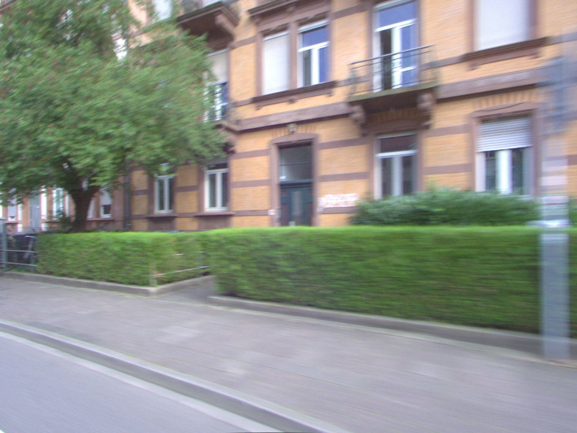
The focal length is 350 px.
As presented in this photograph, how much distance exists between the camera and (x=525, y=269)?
13.0 feet

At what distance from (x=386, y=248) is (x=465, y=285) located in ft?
3.17

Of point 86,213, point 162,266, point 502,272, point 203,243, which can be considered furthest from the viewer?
point 86,213

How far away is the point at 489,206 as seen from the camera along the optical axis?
24.7 ft

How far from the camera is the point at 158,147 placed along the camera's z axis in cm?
737

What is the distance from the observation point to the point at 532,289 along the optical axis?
3937 mm

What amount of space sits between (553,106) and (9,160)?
395 inches

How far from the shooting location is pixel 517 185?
30.8ft

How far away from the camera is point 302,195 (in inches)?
452

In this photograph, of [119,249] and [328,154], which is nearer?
[119,249]

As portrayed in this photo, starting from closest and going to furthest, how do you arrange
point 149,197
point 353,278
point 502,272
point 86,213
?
point 502,272, point 353,278, point 86,213, point 149,197

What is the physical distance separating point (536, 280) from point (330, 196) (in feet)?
23.4

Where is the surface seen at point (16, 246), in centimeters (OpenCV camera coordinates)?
(-851, 91, 1059)

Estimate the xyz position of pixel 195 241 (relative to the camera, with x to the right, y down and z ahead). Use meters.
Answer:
(-2.16, 0.57, 8.14)

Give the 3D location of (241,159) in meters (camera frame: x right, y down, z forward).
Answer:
(-1.64, -1.90, 12.18)

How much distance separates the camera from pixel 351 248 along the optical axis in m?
4.85

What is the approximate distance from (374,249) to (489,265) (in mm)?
1290

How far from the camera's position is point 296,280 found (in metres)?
5.26

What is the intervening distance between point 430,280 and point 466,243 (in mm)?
580

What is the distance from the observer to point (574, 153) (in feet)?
27.5

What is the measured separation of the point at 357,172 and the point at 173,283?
5950 millimetres

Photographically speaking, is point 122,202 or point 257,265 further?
point 122,202

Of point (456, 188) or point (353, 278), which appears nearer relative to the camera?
point (353, 278)
